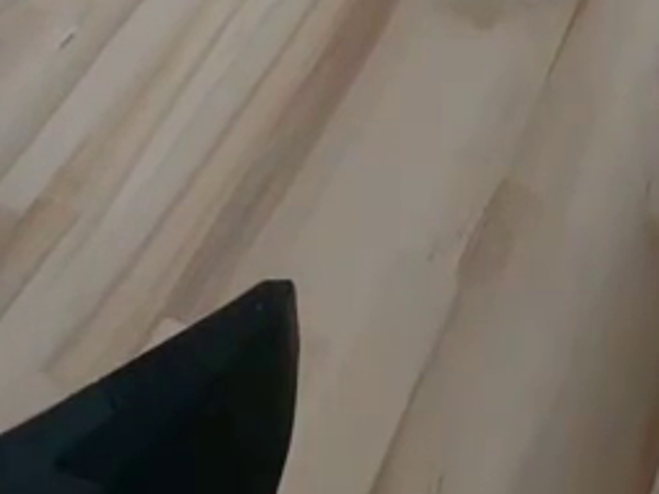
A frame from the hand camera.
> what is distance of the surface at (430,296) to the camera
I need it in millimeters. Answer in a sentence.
Relative to the camera, the surface at (430,296) sits at a depth of 477 mm.
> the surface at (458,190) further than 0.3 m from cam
yes
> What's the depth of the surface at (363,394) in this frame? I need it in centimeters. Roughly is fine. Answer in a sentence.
From where the picture was taken, the surface at (363,394) is about 45 cm away.
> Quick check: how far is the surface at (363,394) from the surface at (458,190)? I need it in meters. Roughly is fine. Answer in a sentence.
The straight-line distance between the surface at (363,394) and the surface at (458,190) is 0.14 m.
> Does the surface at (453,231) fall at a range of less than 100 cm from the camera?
yes
